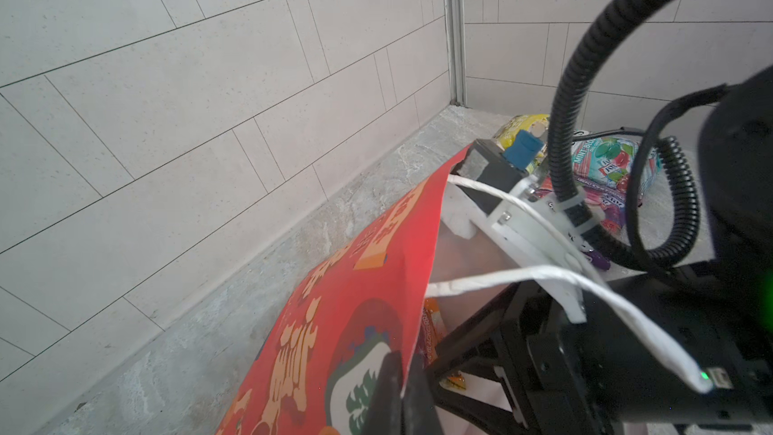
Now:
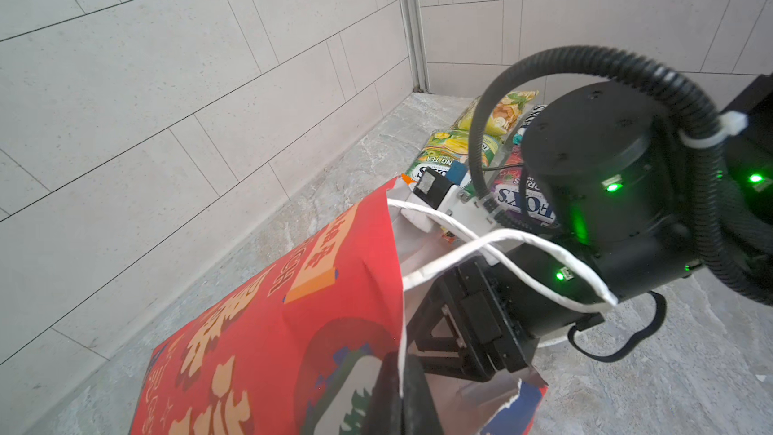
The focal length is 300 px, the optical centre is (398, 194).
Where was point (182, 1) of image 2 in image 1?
[254, 17]
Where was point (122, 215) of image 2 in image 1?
[187, 204]
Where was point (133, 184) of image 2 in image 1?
[199, 177]
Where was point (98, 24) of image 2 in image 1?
[186, 36]
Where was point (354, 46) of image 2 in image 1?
[399, 60]
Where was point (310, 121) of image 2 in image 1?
[353, 128]
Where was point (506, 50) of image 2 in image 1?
[547, 71]
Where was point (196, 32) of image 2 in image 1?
[263, 45]
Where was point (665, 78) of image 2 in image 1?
moved
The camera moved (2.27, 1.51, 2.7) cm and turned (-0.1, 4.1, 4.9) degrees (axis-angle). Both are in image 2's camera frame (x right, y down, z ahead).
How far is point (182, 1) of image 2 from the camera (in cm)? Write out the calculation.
Same point in image 1: (254, 17)
Lens distortion: small, but non-square pixels can throw off triangulation
Depth ≈ 39.6 cm
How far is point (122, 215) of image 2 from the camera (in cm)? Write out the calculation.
Same point in image 1: (187, 204)
Lens distortion: small
With the camera's turn undone = (187, 204) rotated by (0.1, -4.1, -4.9) degrees = (155, 224)
Shift in x = 155 − 122 = 33 px
Pixels from centre = 155 − 398 = -243 px
Depth = (focal length × move right − pixels from centre × move ahead) ÷ shift = (300 × 2.27 − (-243) × 2.7) ÷ 33 = (681 − (-656.1)) ÷ 33 = 1337.1 ÷ 33 = 40.5 cm
